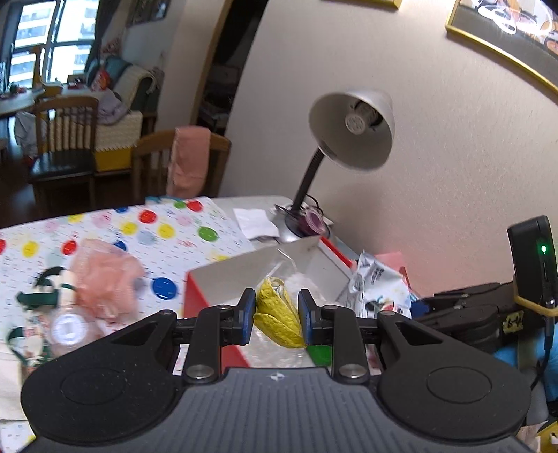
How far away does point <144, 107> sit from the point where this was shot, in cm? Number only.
161.5
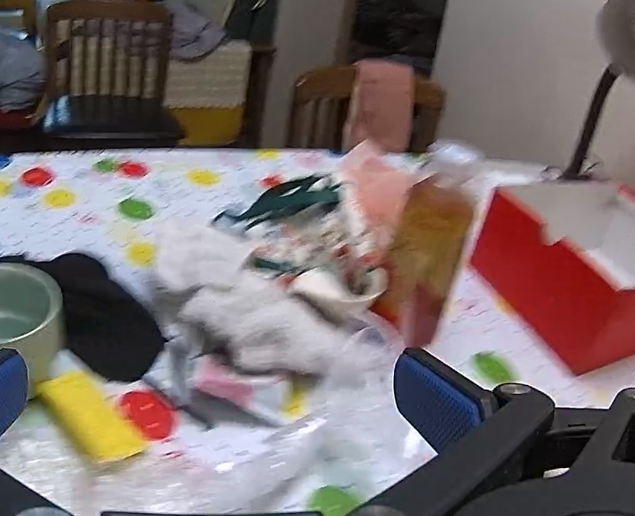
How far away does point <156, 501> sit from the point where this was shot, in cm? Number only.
33.5
